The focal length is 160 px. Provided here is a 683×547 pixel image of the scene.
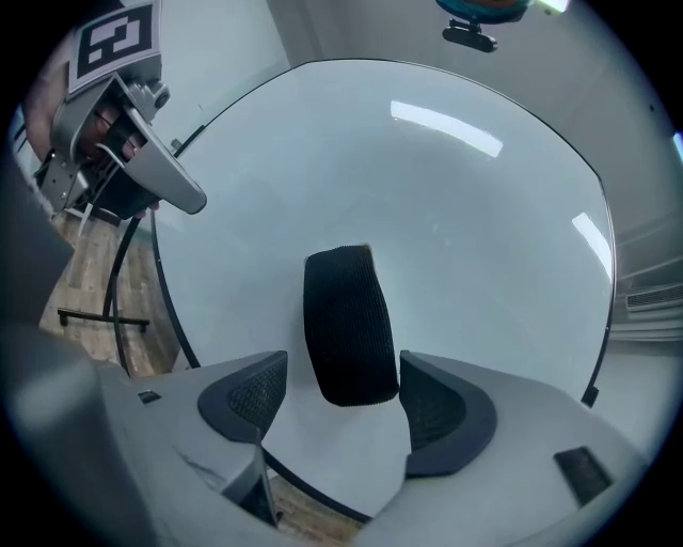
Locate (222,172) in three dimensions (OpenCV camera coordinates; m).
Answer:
(-0.215, -0.179, 0.225)

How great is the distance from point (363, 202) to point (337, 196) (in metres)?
0.03

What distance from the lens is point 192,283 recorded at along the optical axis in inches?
6.83

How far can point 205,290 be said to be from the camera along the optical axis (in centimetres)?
16.7

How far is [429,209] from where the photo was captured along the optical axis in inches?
5.72

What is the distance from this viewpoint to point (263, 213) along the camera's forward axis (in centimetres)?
17.7

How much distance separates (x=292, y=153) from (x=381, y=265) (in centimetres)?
20.4

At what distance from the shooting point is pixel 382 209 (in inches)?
5.89

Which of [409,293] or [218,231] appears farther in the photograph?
[218,231]

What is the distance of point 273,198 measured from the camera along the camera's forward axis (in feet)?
0.59

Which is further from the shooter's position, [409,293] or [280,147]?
[280,147]

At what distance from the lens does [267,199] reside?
181 millimetres

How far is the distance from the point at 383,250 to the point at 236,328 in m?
0.17

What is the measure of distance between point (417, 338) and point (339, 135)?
0.887ft

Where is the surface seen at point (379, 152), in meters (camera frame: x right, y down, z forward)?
(0.047, -0.152, 0.175)

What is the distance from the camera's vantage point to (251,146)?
0.746 feet

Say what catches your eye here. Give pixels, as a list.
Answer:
- black eraser (347, 327)
